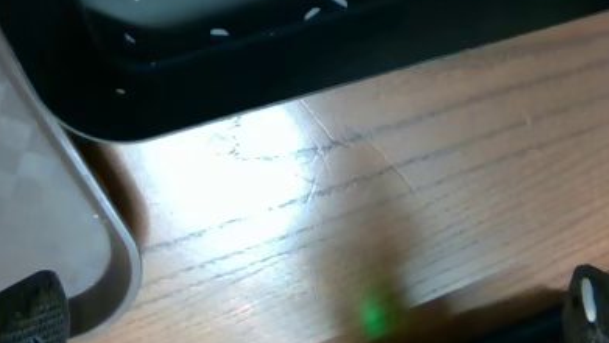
<question>Is pixel (517, 335) less than 8 inches from the camera?</question>
<answer>No.</answer>
<question>How far is pixel (232, 19) to pixel (243, 309)?</question>
<answer>Around 6.0 inches.</answer>
<question>Pixel (549, 261) vs pixel (232, 19): how much deeper into the scene is the first?</question>
<answer>Around 3.9 inches.</answer>
